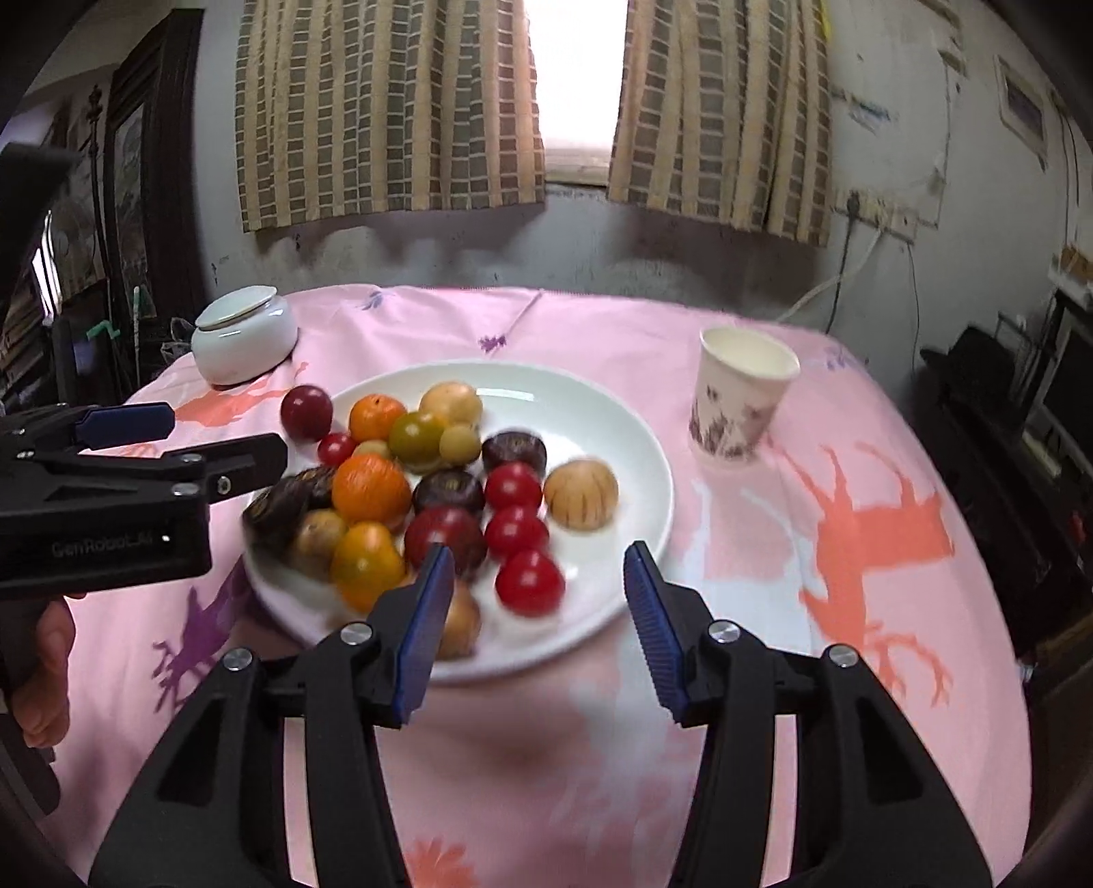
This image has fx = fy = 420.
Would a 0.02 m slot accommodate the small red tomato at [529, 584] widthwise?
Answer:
No
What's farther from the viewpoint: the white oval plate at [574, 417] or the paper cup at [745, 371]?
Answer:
The white oval plate
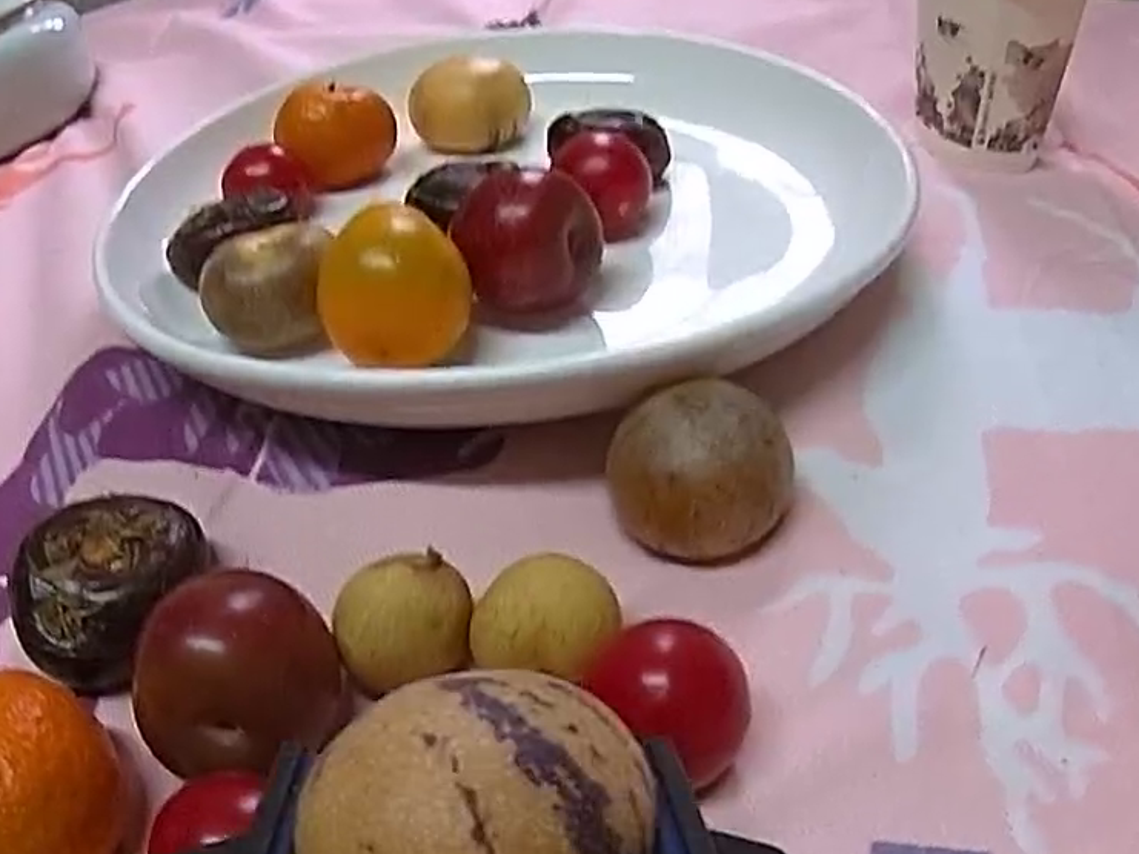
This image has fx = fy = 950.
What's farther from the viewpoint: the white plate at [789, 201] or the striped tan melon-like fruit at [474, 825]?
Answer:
The white plate
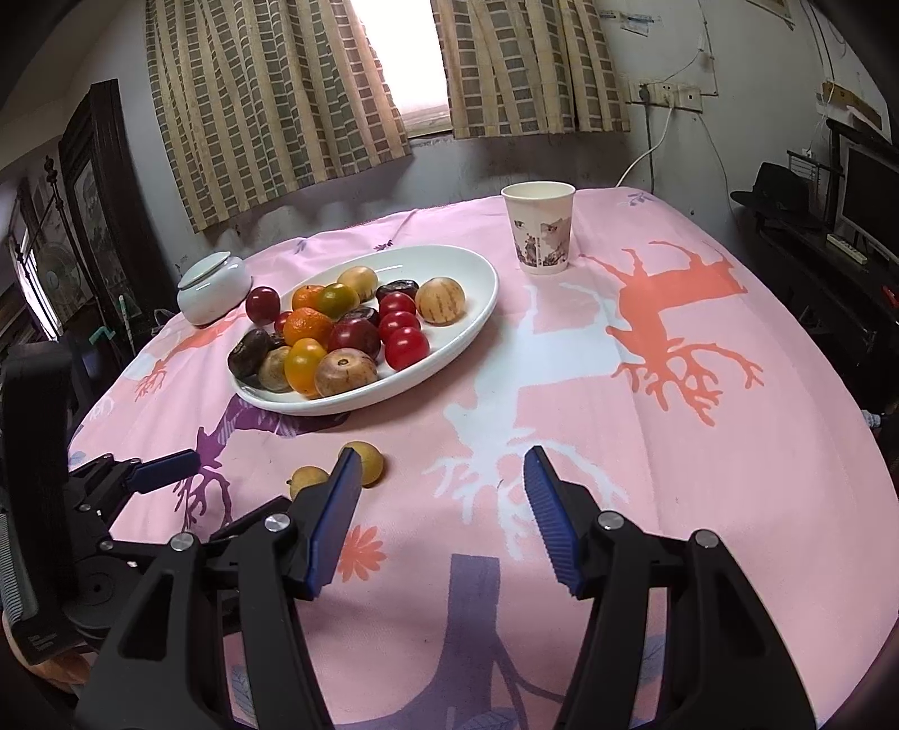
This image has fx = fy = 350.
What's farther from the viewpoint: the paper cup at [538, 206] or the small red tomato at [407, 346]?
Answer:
The paper cup
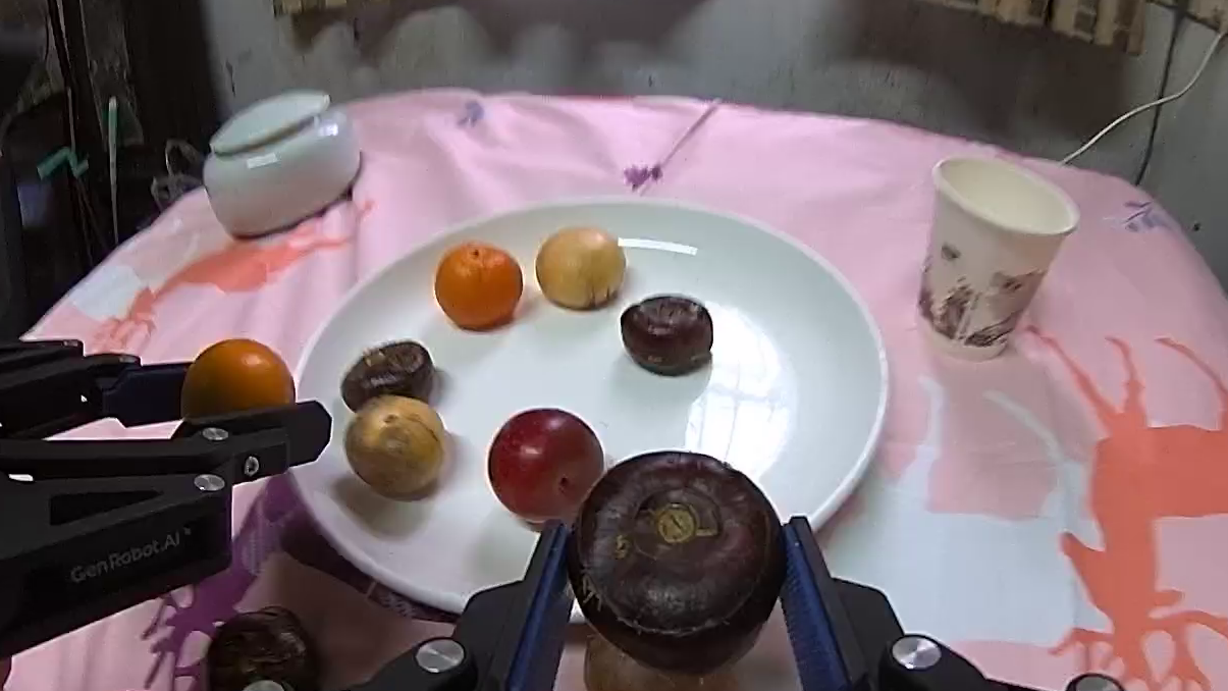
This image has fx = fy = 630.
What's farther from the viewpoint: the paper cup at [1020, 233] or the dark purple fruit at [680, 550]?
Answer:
The paper cup
